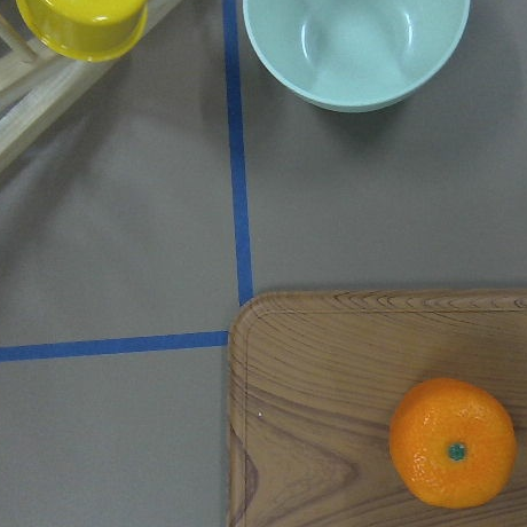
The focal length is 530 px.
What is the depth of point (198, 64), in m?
0.373
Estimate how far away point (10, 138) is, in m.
0.358
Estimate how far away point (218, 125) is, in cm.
37.0
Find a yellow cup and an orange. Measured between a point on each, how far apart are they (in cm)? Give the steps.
Yellow cup: pixel (83, 26), depth ≈ 28.6 cm
Orange: pixel (451, 431), depth ≈ 28.6 cm
Offset in the image plane ≈ 29.4 cm
Depth offset = 28.6 - 28.6 = 0.0 cm
Total distance = √(offset in the image plane² + depth offset²) = √(29.4² + 0.0²) = 29.4 cm
